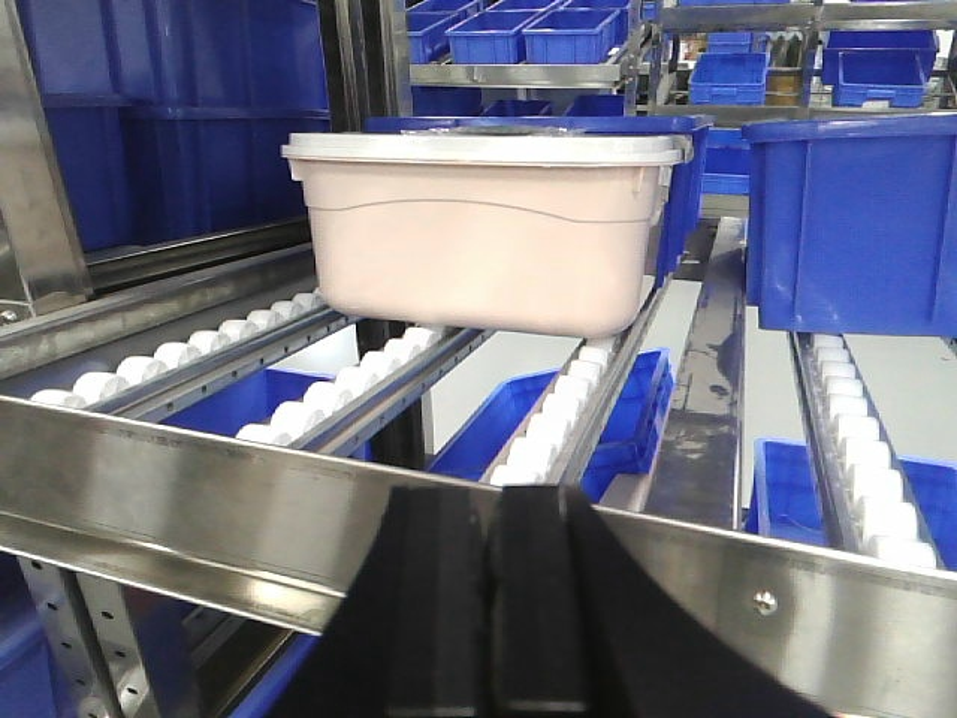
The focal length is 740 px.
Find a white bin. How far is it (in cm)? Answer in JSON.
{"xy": [485, 226], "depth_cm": 55.0}
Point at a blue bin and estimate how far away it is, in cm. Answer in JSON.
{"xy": [860, 226], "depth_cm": 57.4}
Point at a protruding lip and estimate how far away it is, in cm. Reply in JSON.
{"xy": [479, 148], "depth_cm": 52.0}
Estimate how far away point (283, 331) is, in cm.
63.0
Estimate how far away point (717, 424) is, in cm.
37.7
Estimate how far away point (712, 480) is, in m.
0.320
